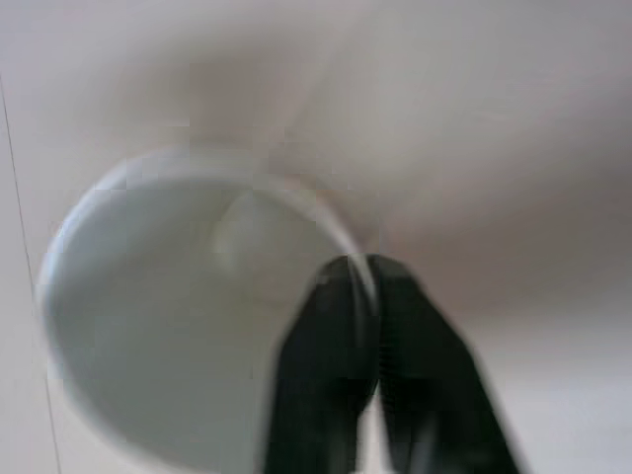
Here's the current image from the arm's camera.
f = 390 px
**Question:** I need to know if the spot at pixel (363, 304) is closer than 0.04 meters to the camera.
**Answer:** No

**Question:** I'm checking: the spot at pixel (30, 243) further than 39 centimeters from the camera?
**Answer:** No

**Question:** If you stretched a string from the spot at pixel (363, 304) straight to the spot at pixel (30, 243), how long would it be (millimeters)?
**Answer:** 222 millimeters

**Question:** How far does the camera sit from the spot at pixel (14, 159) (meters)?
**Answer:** 0.215 meters

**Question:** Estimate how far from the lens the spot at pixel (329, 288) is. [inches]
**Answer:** 3.0 inches

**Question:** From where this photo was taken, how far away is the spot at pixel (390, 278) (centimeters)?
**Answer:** 7.7 centimeters

